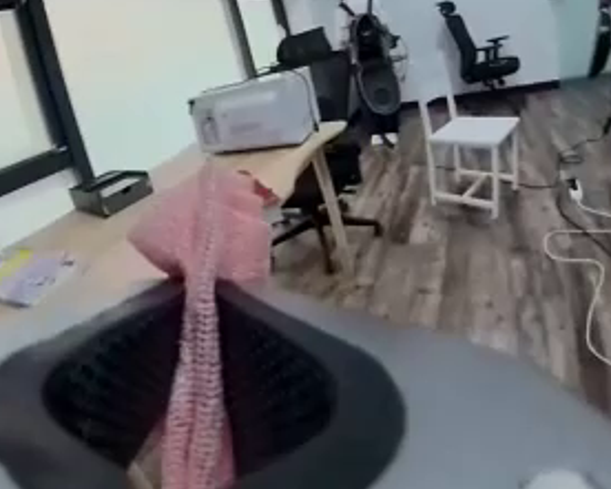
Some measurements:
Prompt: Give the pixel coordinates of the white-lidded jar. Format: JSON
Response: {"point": null}

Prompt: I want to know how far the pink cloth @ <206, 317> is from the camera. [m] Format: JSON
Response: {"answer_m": 0.11}

